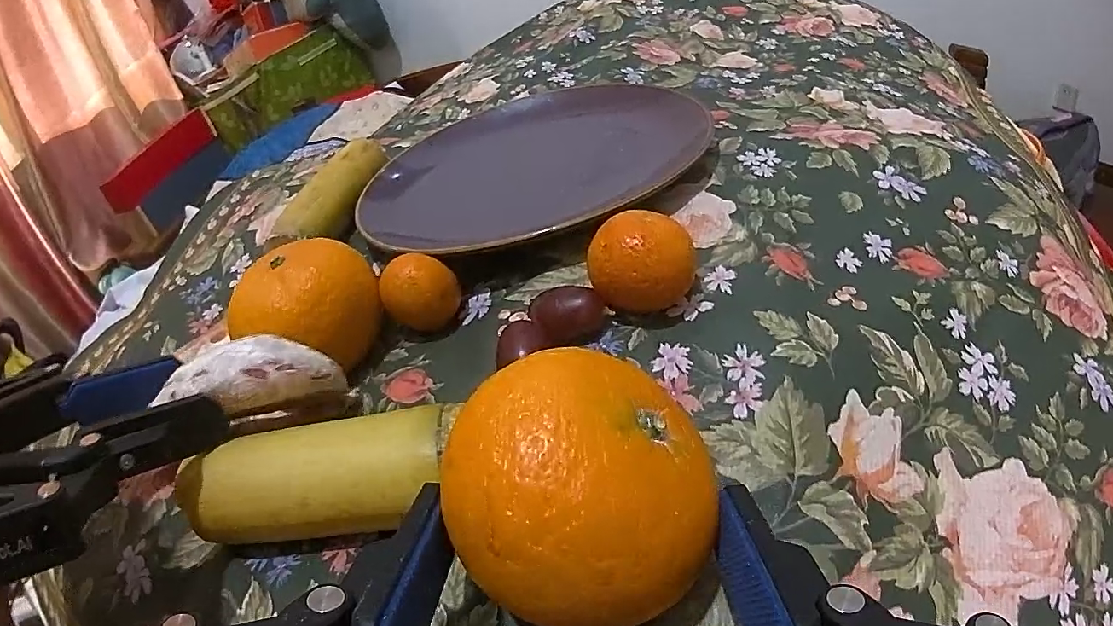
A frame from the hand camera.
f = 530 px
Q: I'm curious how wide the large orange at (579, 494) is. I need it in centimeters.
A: 5.5 cm
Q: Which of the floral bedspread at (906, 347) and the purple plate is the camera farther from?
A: the purple plate
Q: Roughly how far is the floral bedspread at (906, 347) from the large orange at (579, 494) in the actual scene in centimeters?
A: 13.6 cm
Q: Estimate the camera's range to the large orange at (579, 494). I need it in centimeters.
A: 9.2 cm
